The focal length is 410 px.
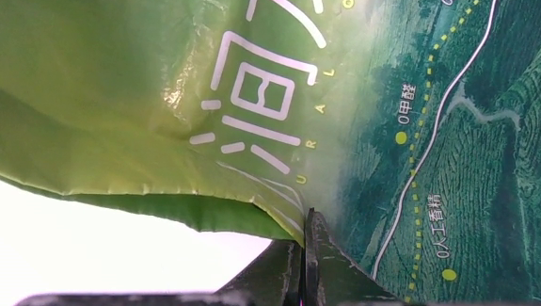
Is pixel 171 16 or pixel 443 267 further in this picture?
pixel 171 16

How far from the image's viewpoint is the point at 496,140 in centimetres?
15.1

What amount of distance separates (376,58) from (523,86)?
0.060 metres

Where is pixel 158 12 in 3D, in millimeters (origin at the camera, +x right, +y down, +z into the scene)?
(-43, -55, 165)

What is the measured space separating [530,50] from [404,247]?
9.4 centimetres

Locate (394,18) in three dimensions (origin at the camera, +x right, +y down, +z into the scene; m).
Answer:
(0.049, -0.053, 0.156)

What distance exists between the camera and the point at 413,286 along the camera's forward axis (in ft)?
0.467

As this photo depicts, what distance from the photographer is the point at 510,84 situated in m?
0.153

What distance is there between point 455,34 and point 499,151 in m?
0.049

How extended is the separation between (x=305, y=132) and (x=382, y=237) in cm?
4.9

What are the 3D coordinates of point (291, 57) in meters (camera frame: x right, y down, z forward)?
(0.008, -0.037, 0.160)

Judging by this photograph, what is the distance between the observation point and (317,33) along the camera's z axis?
0.528 feet

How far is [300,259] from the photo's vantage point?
0.100 meters

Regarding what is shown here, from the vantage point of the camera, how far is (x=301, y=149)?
0.513 feet

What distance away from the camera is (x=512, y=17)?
0.153 m

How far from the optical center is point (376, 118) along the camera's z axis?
15.4cm

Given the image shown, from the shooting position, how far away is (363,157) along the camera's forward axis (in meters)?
0.153

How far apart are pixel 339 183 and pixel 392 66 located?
0.050m

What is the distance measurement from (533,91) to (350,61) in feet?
0.244
